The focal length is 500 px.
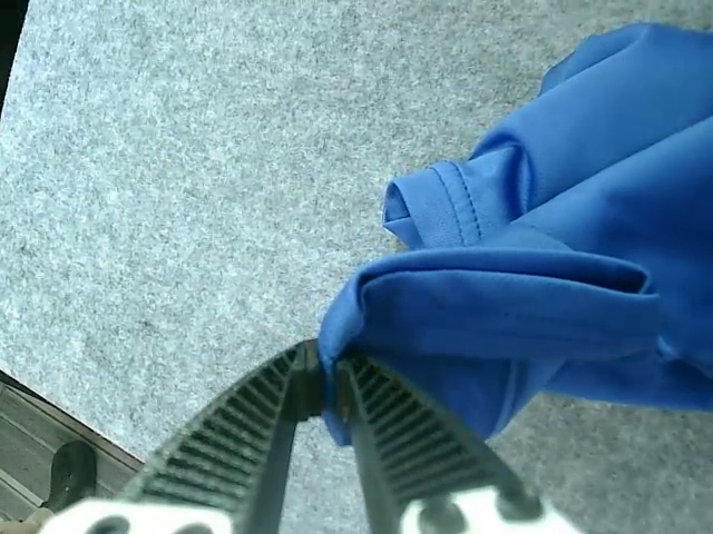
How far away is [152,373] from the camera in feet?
0.969

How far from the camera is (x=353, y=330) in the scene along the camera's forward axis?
5.11 inches

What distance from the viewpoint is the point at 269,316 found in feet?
0.888

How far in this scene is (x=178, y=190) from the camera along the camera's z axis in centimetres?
28.8

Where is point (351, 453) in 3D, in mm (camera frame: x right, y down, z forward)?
(-2, 94, 255)

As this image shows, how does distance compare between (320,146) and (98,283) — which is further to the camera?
(98,283)

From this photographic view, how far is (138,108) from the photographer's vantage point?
0.296 meters

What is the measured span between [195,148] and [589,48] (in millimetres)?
202

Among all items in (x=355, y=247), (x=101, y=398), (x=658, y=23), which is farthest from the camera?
(x=101, y=398)

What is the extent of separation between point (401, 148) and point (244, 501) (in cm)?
19.4

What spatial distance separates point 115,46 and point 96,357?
188 mm

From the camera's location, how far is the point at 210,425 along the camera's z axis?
0.098 meters

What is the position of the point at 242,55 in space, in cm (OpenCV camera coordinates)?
(-6.1, -11.5, 27.2)

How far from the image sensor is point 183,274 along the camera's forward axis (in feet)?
0.945

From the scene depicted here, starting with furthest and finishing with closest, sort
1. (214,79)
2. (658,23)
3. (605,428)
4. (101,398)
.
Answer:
(101,398) → (214,79) → (605,428) → (658,23)

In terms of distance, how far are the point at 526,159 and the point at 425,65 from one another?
0.257ft

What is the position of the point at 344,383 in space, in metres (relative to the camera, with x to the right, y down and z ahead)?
(-0.002, 0.028, 0.121)

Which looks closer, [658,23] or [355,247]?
[658,23]

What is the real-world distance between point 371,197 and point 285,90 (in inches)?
2.94

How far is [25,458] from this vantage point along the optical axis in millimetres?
1290

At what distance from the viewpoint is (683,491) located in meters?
0.203

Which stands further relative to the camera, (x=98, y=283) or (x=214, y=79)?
(x=98, y=283)

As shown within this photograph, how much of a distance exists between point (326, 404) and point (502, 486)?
5.6 centimetres
